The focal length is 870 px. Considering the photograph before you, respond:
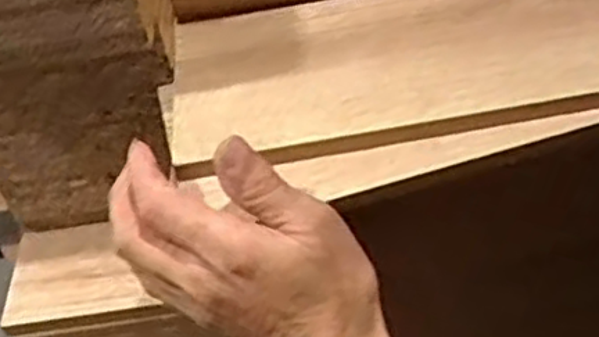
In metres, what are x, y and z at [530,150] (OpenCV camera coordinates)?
(0.121, -0.009, 0.450)

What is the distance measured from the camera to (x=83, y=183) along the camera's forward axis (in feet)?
1.915

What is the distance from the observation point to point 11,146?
1.822ft

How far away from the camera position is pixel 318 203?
1.379 ft

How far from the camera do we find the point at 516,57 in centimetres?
47.8

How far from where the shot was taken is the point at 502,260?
55.3 centimetres

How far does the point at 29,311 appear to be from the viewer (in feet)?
1.843

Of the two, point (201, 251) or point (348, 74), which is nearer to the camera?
point (201, 251)

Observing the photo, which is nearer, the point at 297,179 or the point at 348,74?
the point at 297,179

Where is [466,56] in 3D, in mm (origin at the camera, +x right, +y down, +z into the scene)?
(95, -64, 488)

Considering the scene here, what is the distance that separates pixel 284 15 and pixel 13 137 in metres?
0.185

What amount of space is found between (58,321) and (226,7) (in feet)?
0.732

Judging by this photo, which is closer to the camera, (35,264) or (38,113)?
(38,113)

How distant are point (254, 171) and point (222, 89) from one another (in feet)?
0.319

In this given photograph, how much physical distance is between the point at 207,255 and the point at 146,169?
0.055 m

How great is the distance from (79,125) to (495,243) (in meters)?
0.268

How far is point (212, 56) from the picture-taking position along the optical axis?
0.522 metres

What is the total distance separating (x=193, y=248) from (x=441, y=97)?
0.506 ft

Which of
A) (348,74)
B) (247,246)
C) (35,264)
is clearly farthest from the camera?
(35,264)

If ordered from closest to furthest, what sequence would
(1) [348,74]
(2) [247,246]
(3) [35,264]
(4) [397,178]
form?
(2) [247,246] → (4) [397,178] → (1) [348,74] → (3) [35,264]

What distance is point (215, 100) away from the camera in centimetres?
48.4

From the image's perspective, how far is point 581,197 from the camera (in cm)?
50.3

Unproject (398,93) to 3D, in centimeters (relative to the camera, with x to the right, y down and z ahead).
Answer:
(5.4, -4.1, 47.0)
